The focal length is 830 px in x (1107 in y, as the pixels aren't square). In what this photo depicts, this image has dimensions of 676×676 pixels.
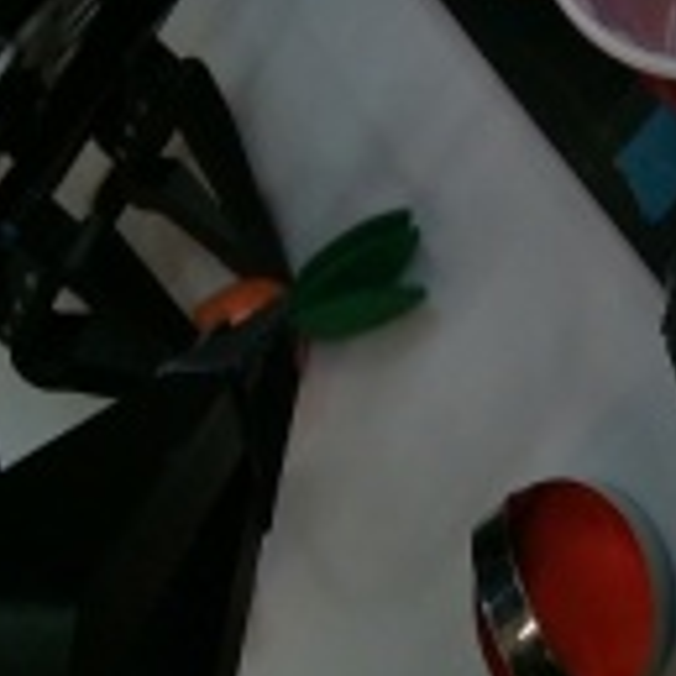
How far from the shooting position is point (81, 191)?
17.06 inches

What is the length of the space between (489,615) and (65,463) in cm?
14.3

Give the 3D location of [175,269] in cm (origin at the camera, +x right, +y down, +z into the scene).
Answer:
(-7.4, -2.4, 39.0)

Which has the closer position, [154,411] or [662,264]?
[154,411]

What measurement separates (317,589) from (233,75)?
18.1 centimetres

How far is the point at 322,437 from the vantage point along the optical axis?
0.333 metres

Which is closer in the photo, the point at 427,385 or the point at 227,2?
the point at 427,385

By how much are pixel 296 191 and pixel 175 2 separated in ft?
0.398

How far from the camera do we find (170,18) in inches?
16.50

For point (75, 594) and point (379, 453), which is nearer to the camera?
point (75, 594)

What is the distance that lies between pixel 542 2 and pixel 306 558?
186 mm

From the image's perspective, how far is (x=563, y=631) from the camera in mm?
235

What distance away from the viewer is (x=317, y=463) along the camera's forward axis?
333 millimetres

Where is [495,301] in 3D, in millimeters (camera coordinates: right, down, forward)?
(58, -10, 299)

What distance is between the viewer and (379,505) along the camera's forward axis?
31.5 cm

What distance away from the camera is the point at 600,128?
0.941ft

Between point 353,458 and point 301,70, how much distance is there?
13.3 cm

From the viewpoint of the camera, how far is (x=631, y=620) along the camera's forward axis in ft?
0.785

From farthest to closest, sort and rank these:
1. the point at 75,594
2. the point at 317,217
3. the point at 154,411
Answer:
the point at 317,217
the point at 154,411
the point at 75,594

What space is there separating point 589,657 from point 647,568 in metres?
0.026

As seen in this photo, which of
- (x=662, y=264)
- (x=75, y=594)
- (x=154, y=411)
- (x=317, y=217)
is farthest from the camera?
(x=317, y=217)

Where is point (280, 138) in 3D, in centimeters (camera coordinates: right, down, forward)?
(-2.5, -6.7, 36.8)

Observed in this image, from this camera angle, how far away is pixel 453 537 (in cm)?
29.6
